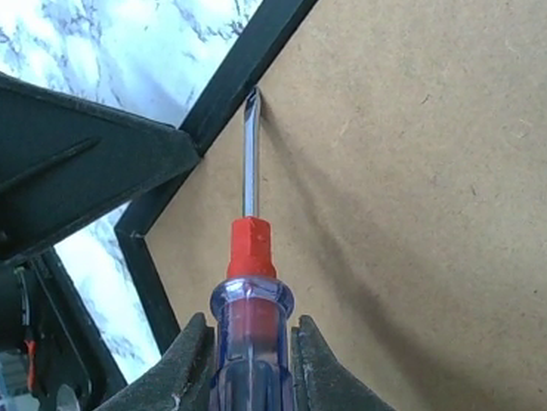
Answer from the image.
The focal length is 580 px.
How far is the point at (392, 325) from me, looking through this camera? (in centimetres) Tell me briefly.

Somewhere near 16.1 cm.

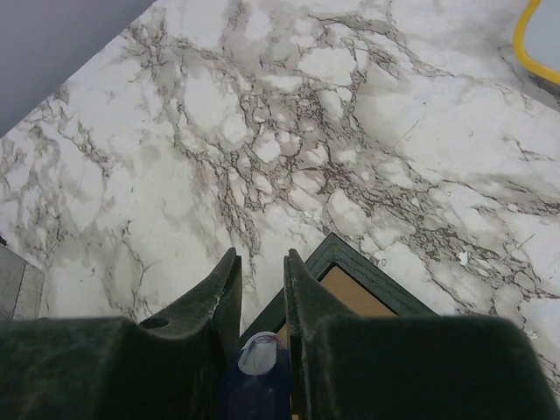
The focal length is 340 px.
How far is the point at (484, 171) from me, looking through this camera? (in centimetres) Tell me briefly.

Somewhere near 23.7 cm.

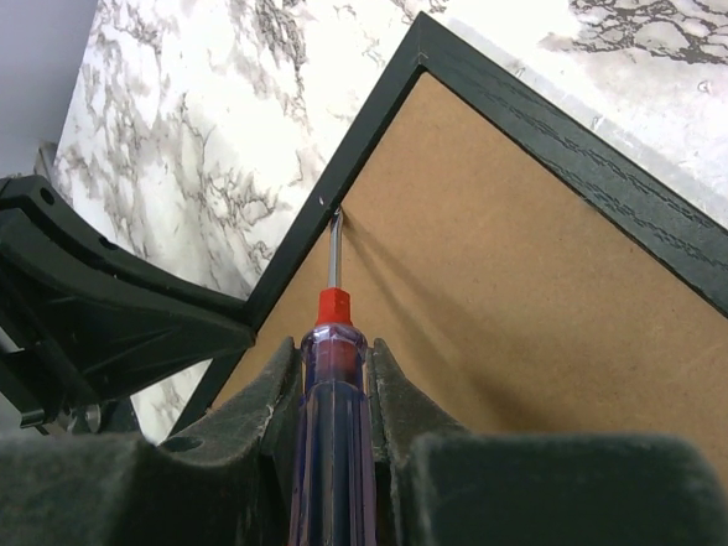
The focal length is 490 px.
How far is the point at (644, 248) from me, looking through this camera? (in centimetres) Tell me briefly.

Somewhere near 13.5 cm.

